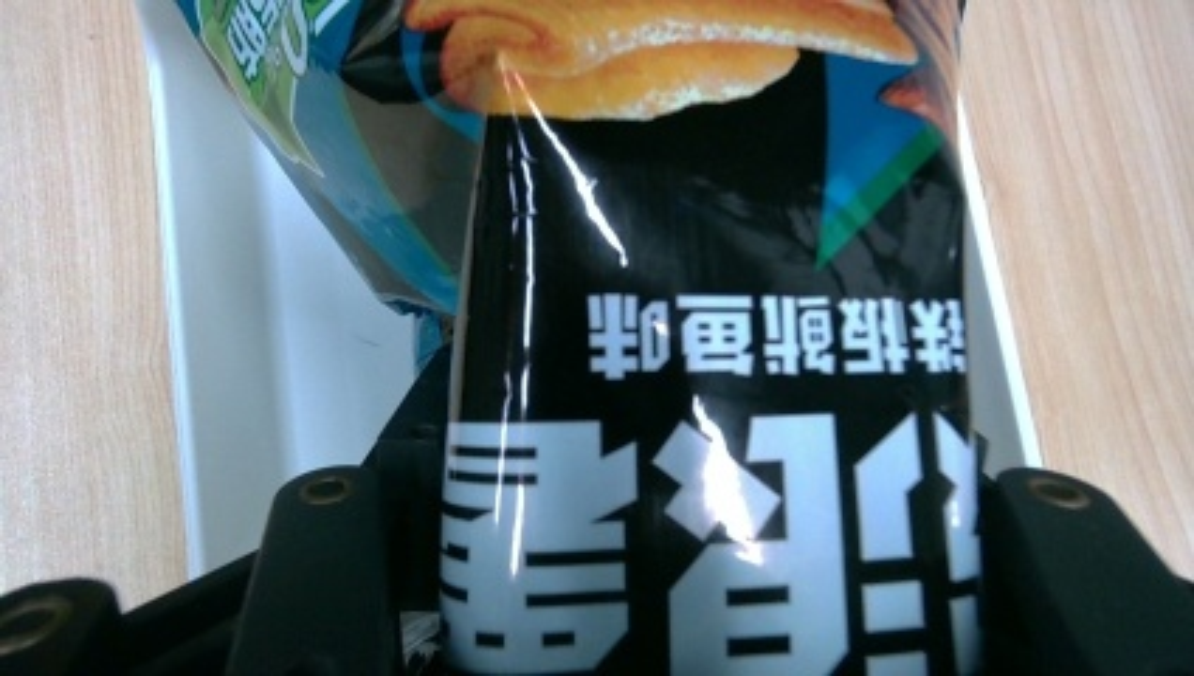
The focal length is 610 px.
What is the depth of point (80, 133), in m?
0.185
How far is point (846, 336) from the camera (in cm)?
6.2
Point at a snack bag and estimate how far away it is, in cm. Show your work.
Pixel: (711, 474)
Endpoints: (457, 346), (964, 324)
Size in the image = sqrt((964 - 457)^2 + (346 - 324)^2) = 507 px
True size: about 5.3 cm
Depth = focal length * true size / size in the image = 610 * 5.3 / 507 = 6.4 cm
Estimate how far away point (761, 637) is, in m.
0.059
